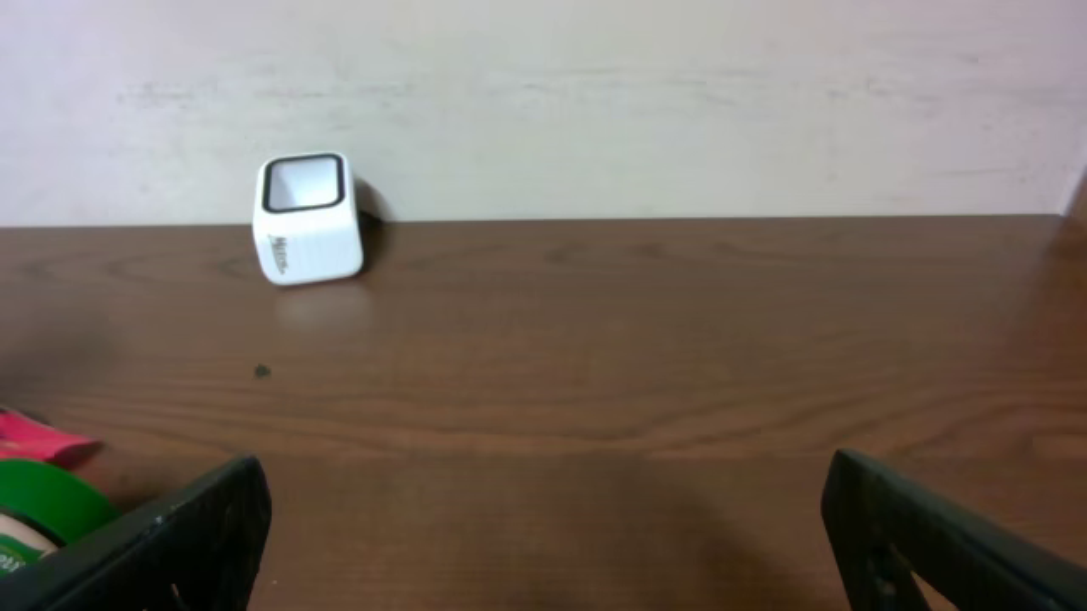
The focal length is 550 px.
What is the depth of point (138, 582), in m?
0.064
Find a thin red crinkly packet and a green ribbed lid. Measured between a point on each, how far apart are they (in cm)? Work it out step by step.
Thin red crinkly packet: at (31, 440), depth: about 31.5 cm
Green ribbed lid: at (46, 494), depth: about 23.0 cm
Difference in the image plane: about 8.5 cm
Depth difference = 31.5 - 23.0 = 8.5 cm
Total distance = sqrt(difference in the image plane^2 + depth difference^2) = sqrt(8.5^2 + 8.5^2) = 12.0 cm
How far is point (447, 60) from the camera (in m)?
0.537
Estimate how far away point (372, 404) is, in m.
0.362
